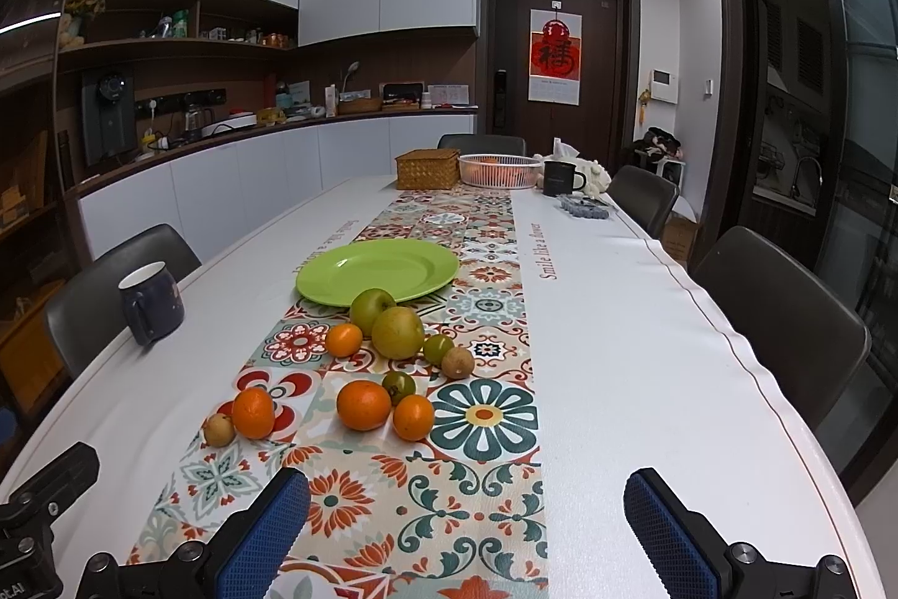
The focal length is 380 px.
The actual distance between the mug at (149, 291) and the woven box at (418, 168) is close to 81.2 centimetres.
The small orange at (362, 401) measures 4.2 centimetres across.
The distance of the small orange at (362, 401) from the green plate at (411, 269) is about 29.8 centimetres.
Checking the green plate against the woven box at (418, 168), the farther from the camera turns out to be the woven box.
When the mug at (149, 291) and the small orange at (362, 401) are compared by camera distance, the farther is the mug.
